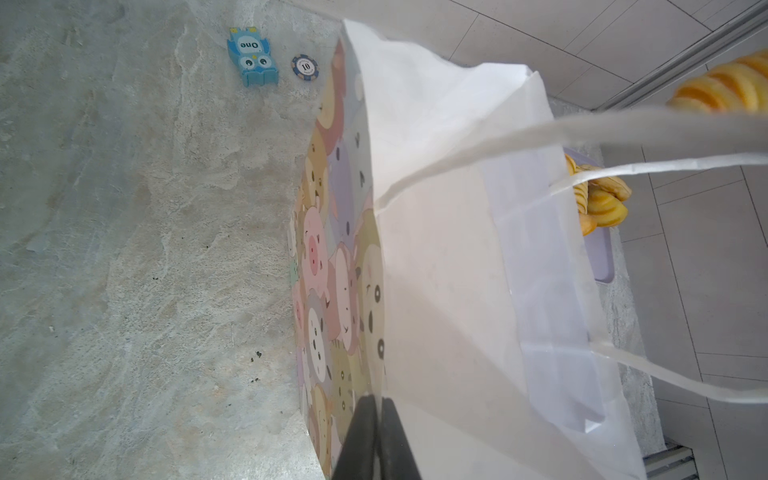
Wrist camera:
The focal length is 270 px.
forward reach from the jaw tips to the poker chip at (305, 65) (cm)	41.5
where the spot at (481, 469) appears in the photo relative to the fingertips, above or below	below
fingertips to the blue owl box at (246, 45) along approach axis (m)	0.379
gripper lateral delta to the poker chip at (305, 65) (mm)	97 to the left
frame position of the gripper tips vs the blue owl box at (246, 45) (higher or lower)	lower
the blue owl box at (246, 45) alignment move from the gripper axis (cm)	16.5 to the left / 15.7 up
